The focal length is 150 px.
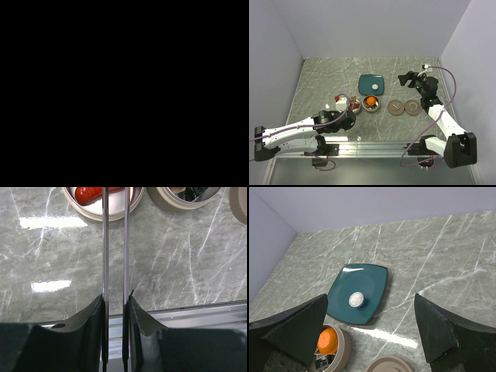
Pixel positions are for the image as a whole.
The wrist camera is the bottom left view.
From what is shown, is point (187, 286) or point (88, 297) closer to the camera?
point (88, 297)

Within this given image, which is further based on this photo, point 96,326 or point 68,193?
point 68,193

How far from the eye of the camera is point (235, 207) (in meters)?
0.281

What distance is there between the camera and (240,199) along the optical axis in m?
0.272

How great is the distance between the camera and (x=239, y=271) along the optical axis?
320mm

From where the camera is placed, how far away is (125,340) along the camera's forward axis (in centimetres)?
13.2

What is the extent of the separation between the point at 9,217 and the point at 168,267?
27.9 cm

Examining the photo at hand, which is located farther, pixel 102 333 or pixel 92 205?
pixel 92 205

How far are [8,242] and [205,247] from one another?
1.144 feet

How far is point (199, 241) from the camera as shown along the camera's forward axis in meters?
0.291

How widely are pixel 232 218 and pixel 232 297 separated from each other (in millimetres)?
167

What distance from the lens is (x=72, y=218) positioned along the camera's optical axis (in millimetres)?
246

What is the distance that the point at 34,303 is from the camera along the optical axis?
10.34 inches

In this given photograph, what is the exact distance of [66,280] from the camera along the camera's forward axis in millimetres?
264

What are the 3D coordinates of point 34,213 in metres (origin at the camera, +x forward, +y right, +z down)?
(0.235, -0.139, -0.105)

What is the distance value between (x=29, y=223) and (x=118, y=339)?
25.8 cm

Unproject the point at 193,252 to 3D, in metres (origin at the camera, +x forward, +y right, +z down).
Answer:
(0.294, 0.138, -0.054)
